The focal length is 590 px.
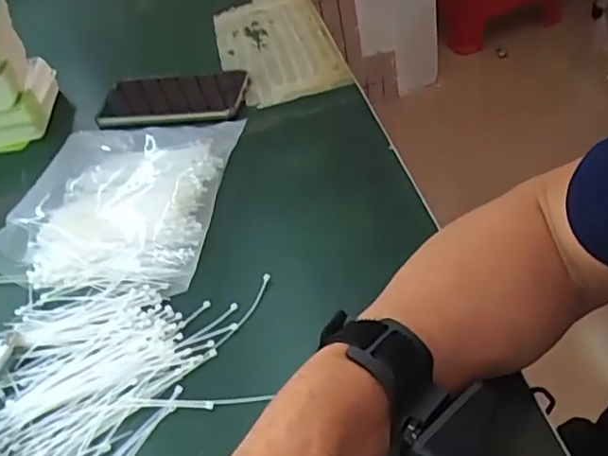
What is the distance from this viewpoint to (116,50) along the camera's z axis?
1044mm

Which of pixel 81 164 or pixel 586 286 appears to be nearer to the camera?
pixel 586 286

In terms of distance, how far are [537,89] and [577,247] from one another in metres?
1.31

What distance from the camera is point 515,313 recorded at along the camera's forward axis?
32.2 centimetres

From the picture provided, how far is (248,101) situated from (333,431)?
1.351ft

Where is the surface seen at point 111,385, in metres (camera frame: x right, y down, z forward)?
(-0.133, 0.109, 0.410)

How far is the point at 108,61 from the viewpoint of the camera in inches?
41.84

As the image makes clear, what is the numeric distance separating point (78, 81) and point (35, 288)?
2.372 ft

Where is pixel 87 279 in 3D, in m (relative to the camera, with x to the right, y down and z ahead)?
(-0.172, 0.041, 0.473)

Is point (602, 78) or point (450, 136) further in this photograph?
point (450, 136)

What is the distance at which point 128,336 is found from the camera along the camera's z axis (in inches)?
16.94

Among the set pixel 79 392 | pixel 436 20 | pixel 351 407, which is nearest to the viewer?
pixel 351 407

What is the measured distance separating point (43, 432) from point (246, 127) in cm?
31.2

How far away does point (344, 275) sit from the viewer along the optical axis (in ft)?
1.81

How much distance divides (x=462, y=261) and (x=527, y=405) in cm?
9.6

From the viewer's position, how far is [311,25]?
25.73 inches

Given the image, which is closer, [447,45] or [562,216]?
[562,216]

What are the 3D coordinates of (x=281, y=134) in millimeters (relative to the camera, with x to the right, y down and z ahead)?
(-21, -87, 546)

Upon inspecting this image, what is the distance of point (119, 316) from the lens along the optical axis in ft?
1.45

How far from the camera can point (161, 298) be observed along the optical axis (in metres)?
0.45

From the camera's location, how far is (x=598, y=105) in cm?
157.2

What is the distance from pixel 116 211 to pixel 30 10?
2.170ft

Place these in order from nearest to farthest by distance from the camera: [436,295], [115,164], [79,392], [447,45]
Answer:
[436,295], [79,392], [115,164], [447,45]
